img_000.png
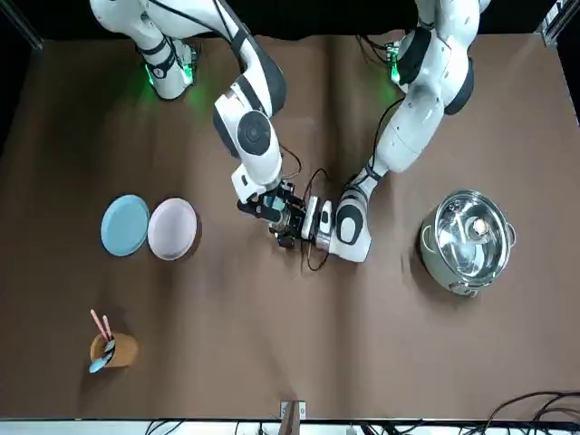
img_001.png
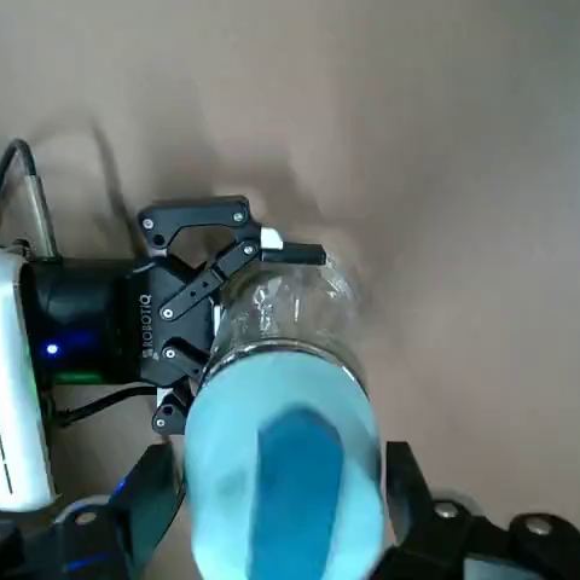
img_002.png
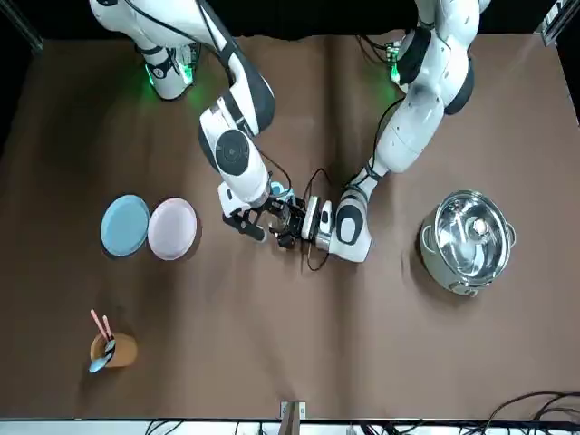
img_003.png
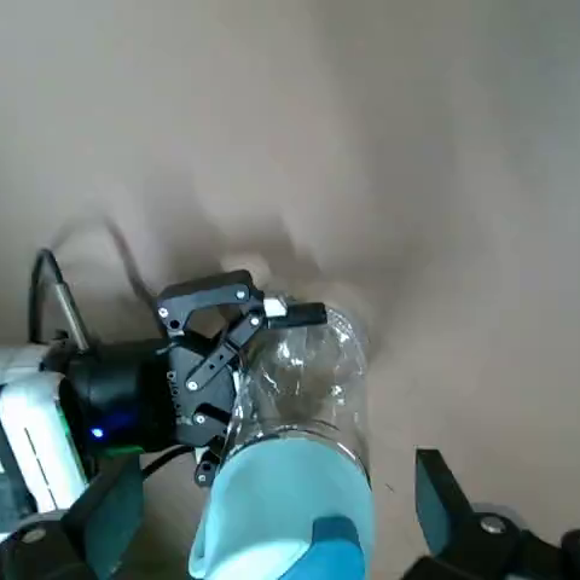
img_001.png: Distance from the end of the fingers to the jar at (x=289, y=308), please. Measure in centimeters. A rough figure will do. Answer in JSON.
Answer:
{"value_cm": 6}
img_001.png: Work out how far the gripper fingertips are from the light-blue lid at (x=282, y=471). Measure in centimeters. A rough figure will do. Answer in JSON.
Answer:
{"value_cm": 5}
